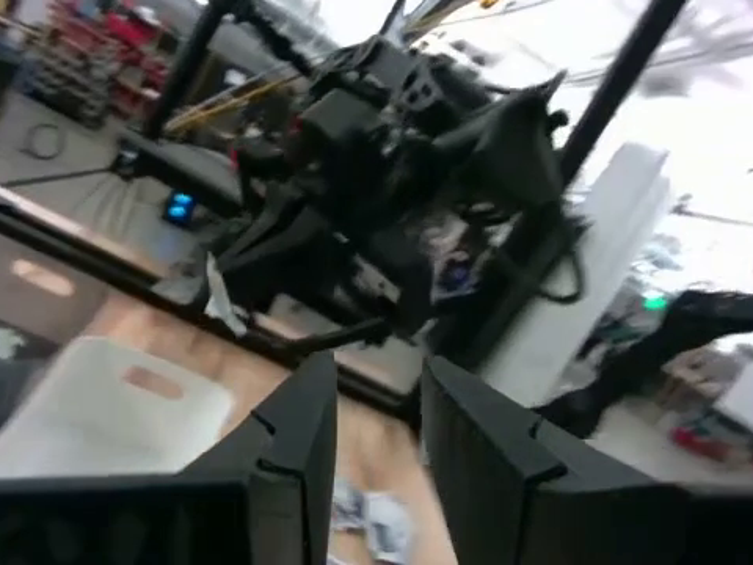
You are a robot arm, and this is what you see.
> What tool-frame translation puts the tip on the small white packet at (x=388, y=520)?
3.7 centimetres right / 32.4 centimetres down / 28.8 centimetres forward.
